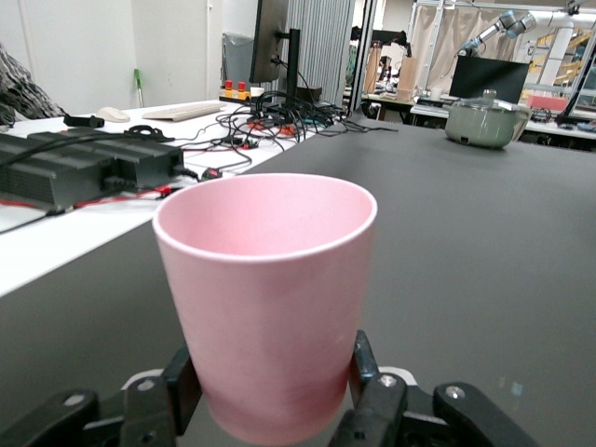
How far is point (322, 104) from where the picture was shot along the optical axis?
1.630 meters

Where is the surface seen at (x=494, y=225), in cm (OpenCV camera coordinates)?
(32.8, -0.3, 60.6)

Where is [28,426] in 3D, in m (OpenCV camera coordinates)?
(-0.072, 0.052, 0.094)

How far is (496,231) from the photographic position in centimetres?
58.5

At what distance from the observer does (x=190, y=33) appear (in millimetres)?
2388

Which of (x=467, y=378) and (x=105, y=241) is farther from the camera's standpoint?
(x=105, y=241)

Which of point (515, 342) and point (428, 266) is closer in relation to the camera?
point (515, 342)

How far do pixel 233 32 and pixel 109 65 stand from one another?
0.851m

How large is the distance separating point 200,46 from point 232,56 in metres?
0.225

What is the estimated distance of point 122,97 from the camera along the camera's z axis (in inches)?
98.89

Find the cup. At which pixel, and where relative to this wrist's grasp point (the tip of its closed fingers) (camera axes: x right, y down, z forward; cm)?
[269,298], offset (0.3, -4.5, -7.5)

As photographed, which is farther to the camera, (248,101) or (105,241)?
(248,101)

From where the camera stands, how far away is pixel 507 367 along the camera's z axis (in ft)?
0.997

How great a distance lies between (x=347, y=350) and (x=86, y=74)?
8.812ft

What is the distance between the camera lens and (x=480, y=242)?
53.5cm

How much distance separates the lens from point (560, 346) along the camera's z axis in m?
0.335

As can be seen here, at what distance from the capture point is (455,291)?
1.329 ft

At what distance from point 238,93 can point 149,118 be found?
746 millimetres
